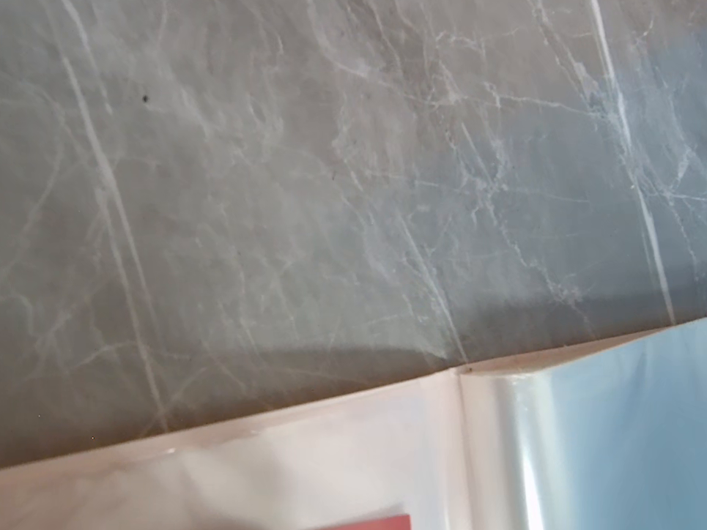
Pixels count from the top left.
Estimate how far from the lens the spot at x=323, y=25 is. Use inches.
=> 5.7
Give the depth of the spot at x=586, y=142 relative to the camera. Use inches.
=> 8.2
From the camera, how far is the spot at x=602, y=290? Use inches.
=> 8.0
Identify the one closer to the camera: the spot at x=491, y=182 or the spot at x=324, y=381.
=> spot at x=324, y=381
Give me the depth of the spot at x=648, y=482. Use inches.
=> 7.1
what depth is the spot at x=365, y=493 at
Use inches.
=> 5.0
